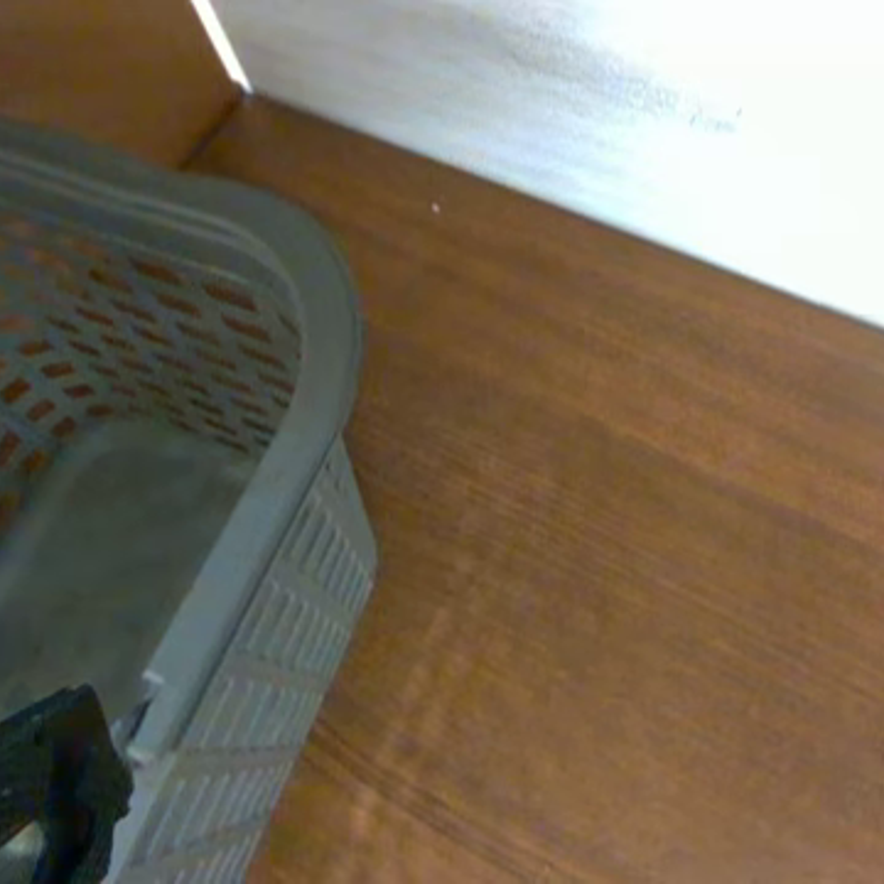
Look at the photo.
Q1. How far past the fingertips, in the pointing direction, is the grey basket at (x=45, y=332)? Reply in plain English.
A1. The approach depth from the fingertips to the grey basket is about 0.352 meters.

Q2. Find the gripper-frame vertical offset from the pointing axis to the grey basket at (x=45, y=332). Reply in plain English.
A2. For the arm to point straight at the grey basket at (x=45, y=332), its up/down shift in the tool frame is 0.066 meters down.

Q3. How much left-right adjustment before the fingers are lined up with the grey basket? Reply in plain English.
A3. Relative to the jaws, the side-to-side position of the grey basket is 0.259 meters left.

